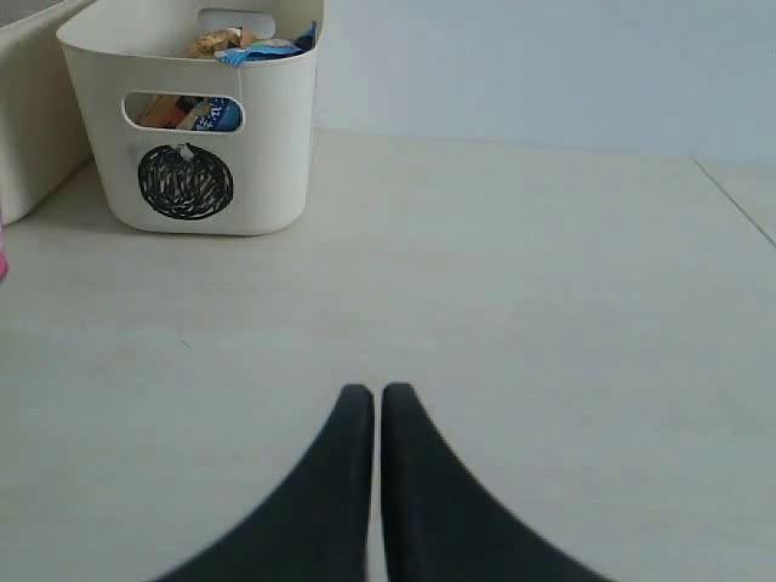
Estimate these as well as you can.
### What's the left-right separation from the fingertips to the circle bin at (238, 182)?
0.105m left

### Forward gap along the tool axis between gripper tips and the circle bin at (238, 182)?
0.334m

